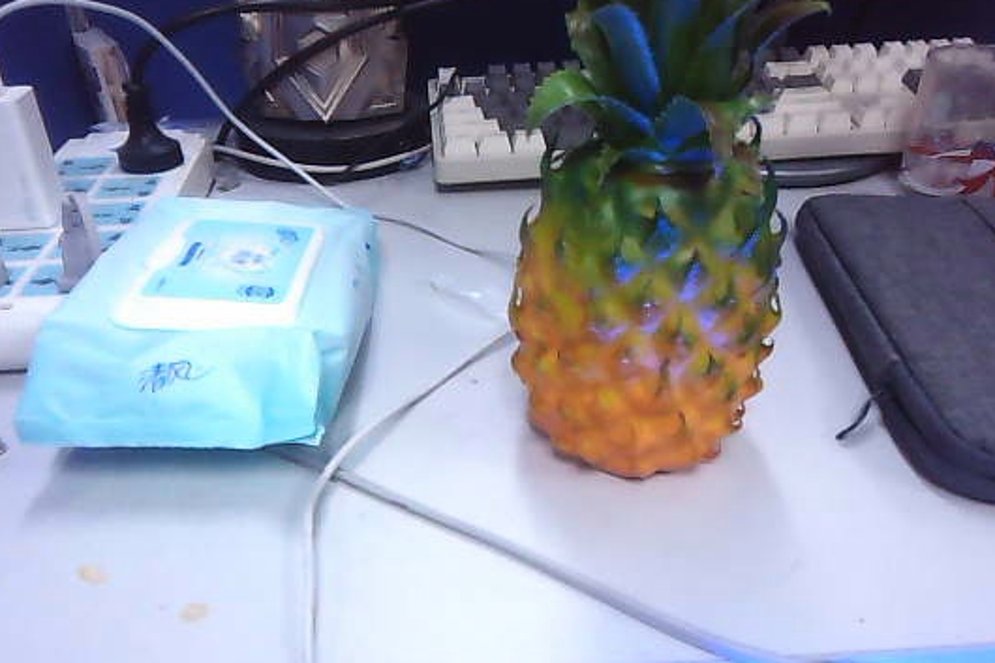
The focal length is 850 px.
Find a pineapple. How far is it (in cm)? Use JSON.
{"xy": [646, 282], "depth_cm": 28.4}
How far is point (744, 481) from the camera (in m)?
0.34
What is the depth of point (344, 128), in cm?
62.2
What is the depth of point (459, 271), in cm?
50.5
